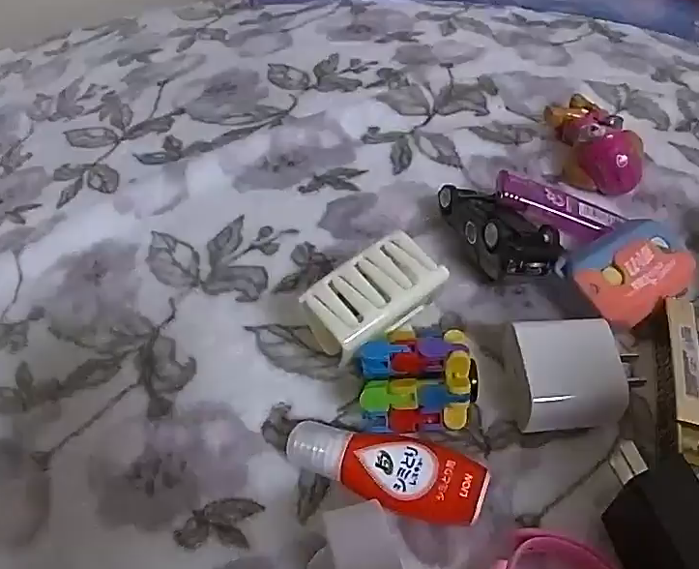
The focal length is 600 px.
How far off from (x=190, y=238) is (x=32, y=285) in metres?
0.095

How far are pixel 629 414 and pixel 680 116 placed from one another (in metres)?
0.250

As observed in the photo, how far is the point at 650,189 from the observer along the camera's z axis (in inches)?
12.25

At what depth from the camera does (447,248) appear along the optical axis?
0.288 m

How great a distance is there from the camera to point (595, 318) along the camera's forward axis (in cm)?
23.0

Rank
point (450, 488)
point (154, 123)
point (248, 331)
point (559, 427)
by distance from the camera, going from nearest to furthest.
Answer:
1. point (450, 488)
2. point (559, 427)
3. point (248, 331)
4. point (154, 123)

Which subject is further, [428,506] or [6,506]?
[6,506]

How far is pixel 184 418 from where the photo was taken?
238 mm

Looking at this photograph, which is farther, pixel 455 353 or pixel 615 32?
pixel 615 32

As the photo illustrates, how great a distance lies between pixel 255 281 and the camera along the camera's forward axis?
0.284 m

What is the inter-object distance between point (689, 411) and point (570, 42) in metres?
0.333

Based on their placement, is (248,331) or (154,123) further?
(154,123)

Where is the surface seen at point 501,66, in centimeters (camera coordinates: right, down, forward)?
(10.8, -16.1, 39.8)

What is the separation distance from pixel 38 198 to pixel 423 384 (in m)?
0.289

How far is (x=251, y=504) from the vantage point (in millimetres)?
211

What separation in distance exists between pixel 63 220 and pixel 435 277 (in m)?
0.236

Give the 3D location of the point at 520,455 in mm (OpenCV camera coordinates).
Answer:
(68, 63, 218)

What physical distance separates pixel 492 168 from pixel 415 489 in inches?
7.76

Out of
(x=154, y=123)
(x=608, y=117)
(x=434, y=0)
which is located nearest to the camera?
(x=608, y=117)

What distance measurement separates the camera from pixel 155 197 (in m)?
0.324

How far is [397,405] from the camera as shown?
8.13 inches

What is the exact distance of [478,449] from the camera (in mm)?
220

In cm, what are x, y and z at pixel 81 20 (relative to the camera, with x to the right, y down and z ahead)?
(-26.7, -30.2, 55.1)
